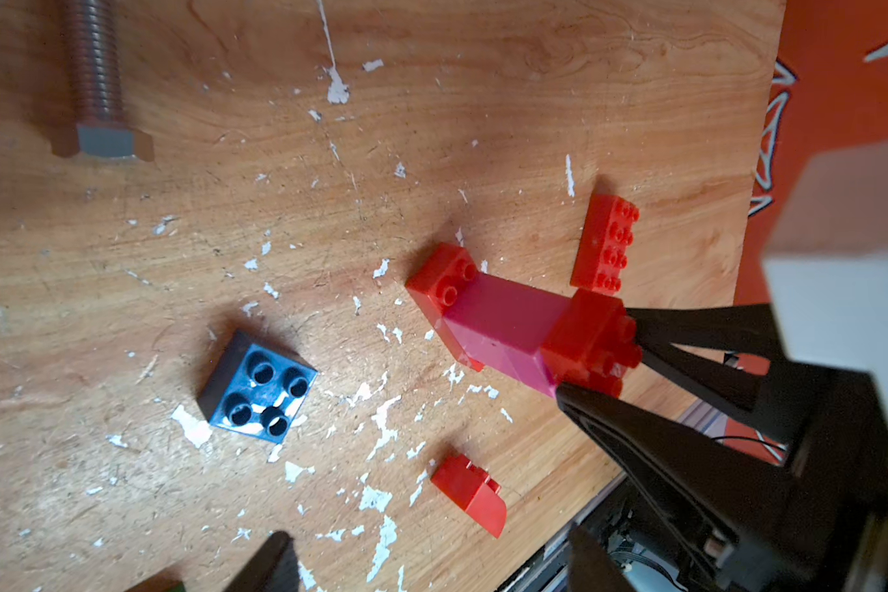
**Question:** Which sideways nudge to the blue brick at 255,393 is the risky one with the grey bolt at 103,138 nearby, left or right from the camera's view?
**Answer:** left

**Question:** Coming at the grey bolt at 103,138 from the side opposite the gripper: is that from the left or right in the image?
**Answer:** left

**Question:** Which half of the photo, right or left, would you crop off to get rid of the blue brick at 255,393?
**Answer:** left

